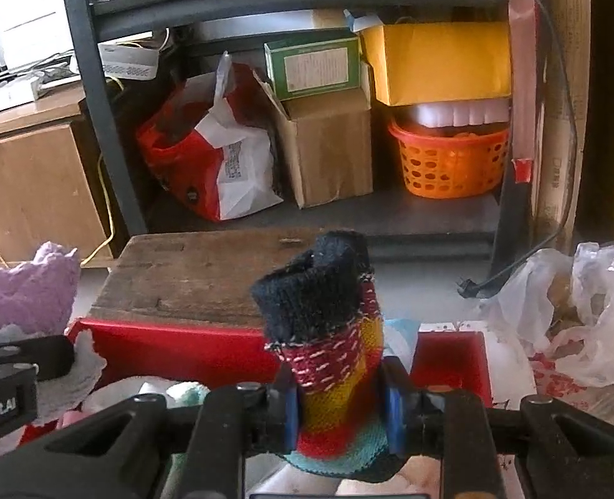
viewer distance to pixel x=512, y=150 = 52.9 cm
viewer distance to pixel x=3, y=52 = 86.4 cm
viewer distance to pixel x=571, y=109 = 50.0 cm
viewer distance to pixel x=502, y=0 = 44.2 cm
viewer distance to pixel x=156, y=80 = 70.3 cm
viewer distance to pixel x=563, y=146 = 54.6 cm
